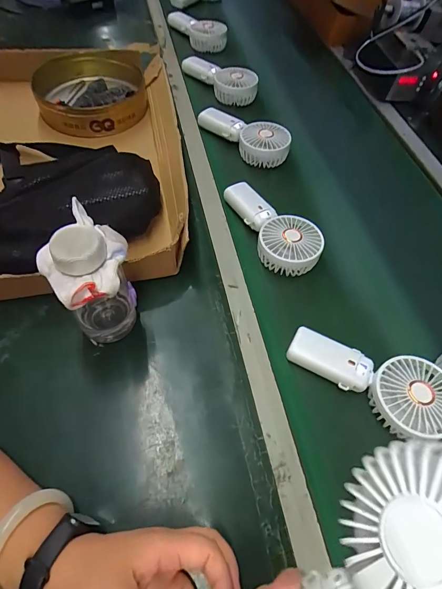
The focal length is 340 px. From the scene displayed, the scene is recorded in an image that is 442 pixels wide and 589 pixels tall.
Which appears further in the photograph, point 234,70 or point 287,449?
point 234,70

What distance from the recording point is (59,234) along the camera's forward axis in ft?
0.97

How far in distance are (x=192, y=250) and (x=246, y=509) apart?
31.3 cm

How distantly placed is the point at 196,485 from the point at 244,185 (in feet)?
1.40

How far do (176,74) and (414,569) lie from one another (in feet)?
2.80

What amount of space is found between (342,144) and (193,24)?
0.49 m

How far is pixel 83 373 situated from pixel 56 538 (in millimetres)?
159

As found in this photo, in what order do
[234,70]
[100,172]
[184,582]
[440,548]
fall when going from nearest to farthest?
[440,548]
[184,582]
[100,172]
[234,70]

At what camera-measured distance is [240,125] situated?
24.32 inches

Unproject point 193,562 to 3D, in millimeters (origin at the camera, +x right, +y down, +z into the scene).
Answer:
(-20, 192, 245)

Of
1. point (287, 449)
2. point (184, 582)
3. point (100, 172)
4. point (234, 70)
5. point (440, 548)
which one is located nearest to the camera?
point (440, 548)

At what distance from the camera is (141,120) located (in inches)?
24.32

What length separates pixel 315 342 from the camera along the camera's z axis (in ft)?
1.32

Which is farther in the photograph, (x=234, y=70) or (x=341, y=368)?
(x=234, y=70)

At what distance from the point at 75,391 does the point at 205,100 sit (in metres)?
0.69

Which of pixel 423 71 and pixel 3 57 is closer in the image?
pixel 3 57

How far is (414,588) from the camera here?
0.14 m

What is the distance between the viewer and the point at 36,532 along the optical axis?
26.2cm

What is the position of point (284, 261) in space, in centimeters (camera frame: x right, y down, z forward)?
(8.5, -4.4, 45.4)

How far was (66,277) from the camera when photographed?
29.4 cm

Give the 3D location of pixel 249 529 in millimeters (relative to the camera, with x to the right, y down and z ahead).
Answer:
(26, 215, 313)

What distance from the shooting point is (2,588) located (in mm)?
246

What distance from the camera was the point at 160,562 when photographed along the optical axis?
0.24 meters
